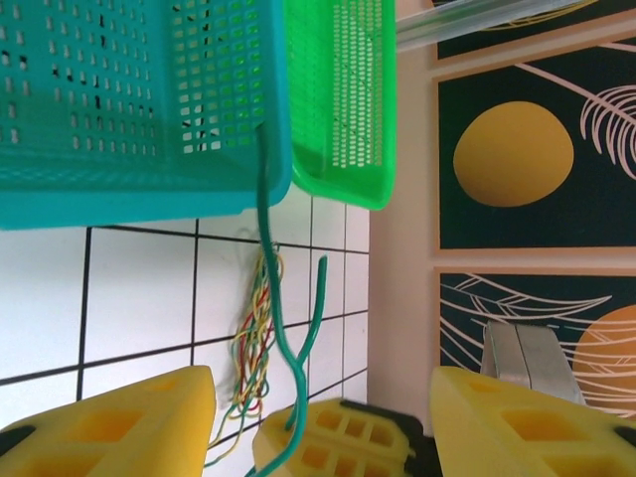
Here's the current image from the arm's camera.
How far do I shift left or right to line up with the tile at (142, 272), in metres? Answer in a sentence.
Relative to the jaws, the side-to-side position of the tile at (142, 272) is 0.142 metres to the left.
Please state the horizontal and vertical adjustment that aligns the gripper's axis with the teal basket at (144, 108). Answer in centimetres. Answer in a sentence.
Move the gripper 14.1 centimetres to the left and 2.8 centimetres up.
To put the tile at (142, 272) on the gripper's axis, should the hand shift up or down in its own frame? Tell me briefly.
You'd move down.
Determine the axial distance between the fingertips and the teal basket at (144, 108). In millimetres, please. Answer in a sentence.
Measured along the approach axis, the fingertips are short of the teal basket at (144, 108) by 260 millimetres.
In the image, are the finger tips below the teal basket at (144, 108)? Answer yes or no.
Yes.
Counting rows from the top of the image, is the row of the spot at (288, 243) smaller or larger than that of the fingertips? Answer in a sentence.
The row number is smaller for the spot at (288, 243).
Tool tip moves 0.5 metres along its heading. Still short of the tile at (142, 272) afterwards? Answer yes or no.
no
